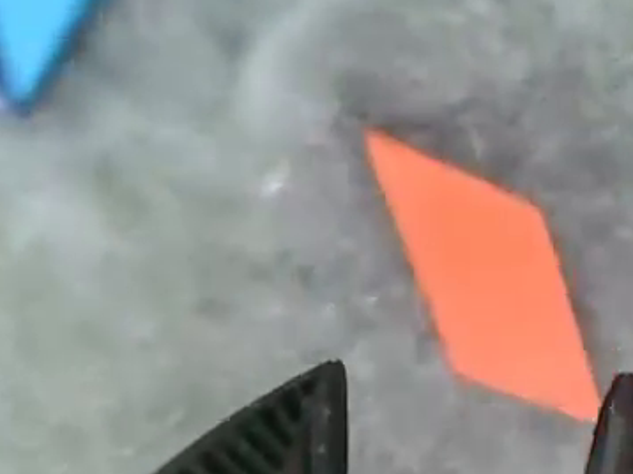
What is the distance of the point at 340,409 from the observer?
0.123m

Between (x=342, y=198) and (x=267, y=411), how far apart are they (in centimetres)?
5.3

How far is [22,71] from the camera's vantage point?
0.140 meters

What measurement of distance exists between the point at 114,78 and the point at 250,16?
1.06 inches

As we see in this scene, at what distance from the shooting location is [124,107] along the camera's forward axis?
150 mm

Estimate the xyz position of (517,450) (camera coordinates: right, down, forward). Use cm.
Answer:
(4.4, 4.7, 17.2)

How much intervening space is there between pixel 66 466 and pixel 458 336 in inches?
3.39

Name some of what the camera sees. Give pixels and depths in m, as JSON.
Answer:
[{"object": "orange parallelogram", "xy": [485, 273], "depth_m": 0.159}]

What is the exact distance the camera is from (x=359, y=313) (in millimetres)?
162

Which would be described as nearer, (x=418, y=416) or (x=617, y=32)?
(x=617, y=32)

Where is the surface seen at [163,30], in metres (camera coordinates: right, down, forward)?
(-0.027, -0.037, 0.147)

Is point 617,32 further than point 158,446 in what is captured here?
No

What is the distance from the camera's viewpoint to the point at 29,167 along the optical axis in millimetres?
153

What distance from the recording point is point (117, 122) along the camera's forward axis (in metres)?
0.151

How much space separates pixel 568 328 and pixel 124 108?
9.8 centimetres

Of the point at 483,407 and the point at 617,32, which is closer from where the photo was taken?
the point at 617,32

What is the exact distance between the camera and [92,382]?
16.6cm

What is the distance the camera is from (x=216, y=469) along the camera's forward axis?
10.4 cm
